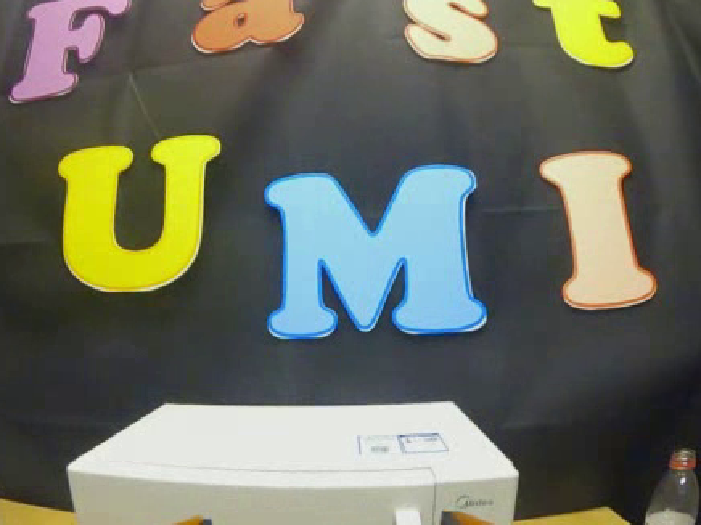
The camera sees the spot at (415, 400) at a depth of 78.5 cm.
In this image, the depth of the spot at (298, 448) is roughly 44.2 cm.
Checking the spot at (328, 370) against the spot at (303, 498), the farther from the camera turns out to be the spot at (328, 370).
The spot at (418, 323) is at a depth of 80.1 cm.
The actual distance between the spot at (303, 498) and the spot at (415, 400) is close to 43.8 cm.
